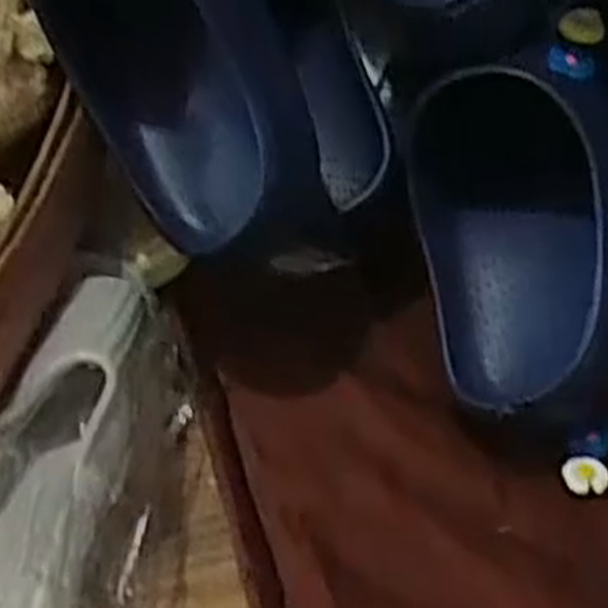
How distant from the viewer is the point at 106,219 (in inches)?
22.45

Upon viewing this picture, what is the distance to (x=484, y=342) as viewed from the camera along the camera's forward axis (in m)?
0.534

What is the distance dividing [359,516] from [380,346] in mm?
114

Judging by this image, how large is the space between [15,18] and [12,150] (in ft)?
0.217

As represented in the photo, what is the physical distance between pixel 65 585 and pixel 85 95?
24.9 cm

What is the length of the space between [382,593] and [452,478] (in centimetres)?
6.8

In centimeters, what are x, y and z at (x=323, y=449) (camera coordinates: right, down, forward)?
(0.9, 7.0, 52.6)

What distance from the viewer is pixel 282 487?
51.1cm

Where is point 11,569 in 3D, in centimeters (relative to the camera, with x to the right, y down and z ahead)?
(-10.5, 9.5, 39.5)

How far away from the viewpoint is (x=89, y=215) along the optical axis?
0.564 m

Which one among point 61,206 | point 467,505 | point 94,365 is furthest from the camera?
point 61,206

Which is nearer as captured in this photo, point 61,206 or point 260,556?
point 260,556

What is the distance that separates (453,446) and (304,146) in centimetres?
17.0

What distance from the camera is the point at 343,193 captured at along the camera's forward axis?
577 millimetres

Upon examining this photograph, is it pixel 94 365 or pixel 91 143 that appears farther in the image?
pixel 91 143

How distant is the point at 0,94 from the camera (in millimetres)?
553

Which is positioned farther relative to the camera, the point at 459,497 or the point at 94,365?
the point at 459,497

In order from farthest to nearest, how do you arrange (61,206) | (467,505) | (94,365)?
(61,206) > (467,505) > (94,365)

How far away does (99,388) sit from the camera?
17.73 inches

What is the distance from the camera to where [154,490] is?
51.4cm

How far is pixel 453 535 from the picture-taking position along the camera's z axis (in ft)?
1.623

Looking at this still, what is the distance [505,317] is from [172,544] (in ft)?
0.650

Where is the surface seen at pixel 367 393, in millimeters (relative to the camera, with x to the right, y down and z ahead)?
(33, 46, 553)
